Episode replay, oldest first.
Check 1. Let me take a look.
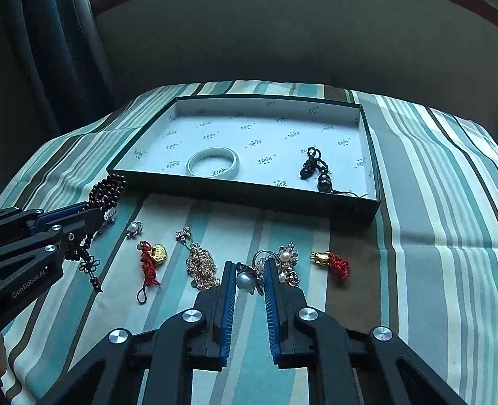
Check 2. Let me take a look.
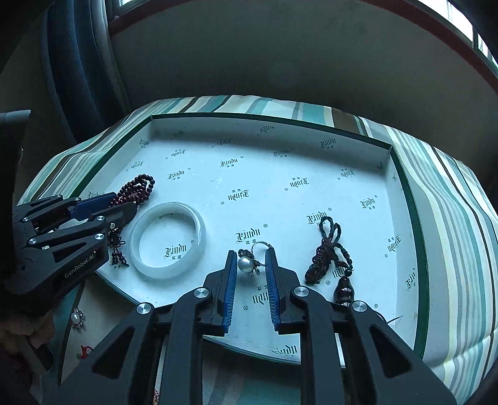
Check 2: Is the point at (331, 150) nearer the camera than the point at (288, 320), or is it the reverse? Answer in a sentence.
The point at (288, 320) is nearer the lens.

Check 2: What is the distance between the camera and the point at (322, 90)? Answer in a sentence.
The camera is 50.2 cm from the point at (322, 90).

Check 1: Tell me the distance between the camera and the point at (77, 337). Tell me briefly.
17.2 cm from the camera.

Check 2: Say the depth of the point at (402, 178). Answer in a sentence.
It's 14.1 cm away.

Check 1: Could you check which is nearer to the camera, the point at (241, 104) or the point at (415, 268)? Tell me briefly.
Should be the point at (415, 268).

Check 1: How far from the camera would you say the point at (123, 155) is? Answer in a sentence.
That's 31.9 cm.

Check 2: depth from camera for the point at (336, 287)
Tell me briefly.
Depth: 11.4 cm.

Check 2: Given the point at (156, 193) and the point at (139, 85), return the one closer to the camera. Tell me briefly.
The point at (156, 193), it seems.

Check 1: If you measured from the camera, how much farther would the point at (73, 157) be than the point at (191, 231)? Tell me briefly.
14.9 cm.

